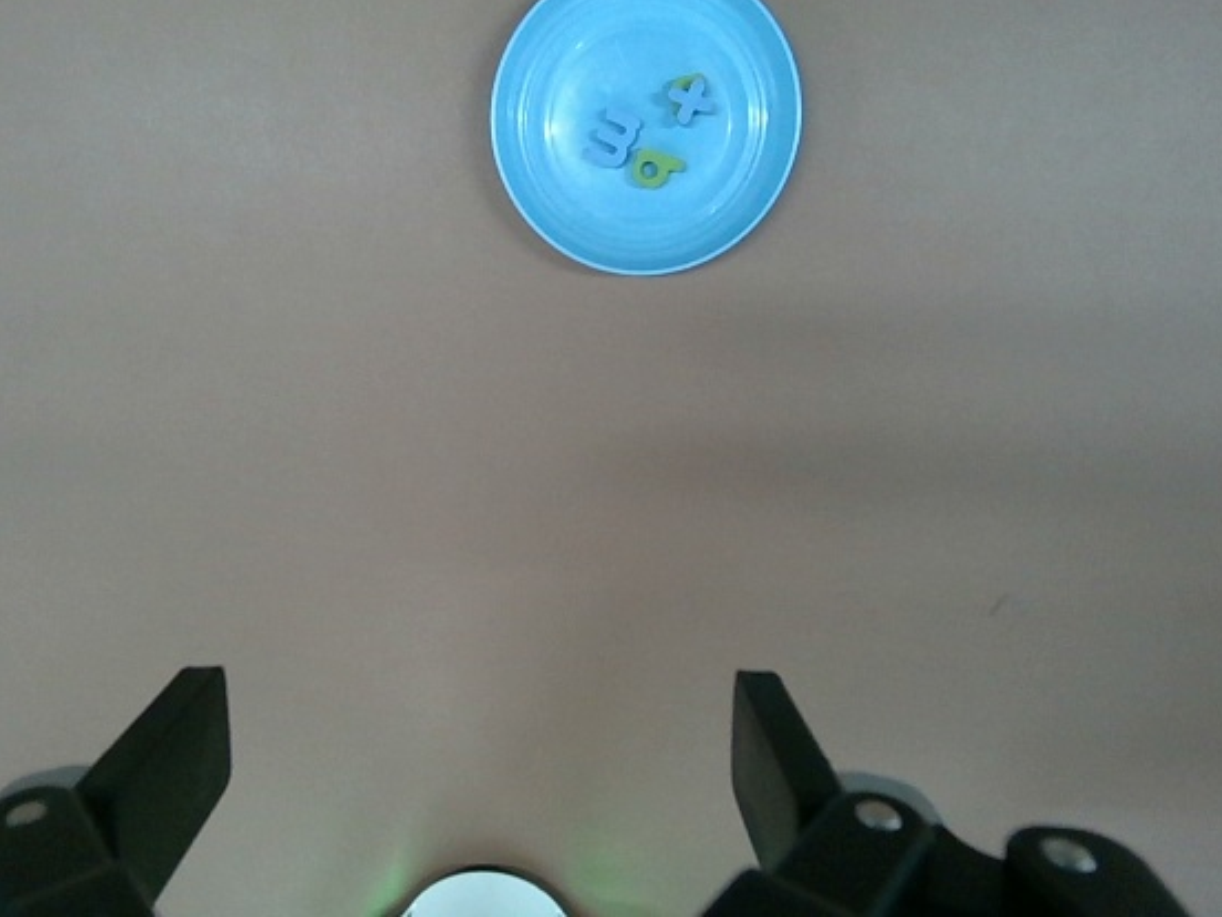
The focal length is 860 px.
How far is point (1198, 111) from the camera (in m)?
0.565
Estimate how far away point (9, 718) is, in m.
0.686
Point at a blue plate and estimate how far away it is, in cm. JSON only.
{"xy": [638, 180], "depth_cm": 57.7}
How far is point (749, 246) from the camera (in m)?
0.591
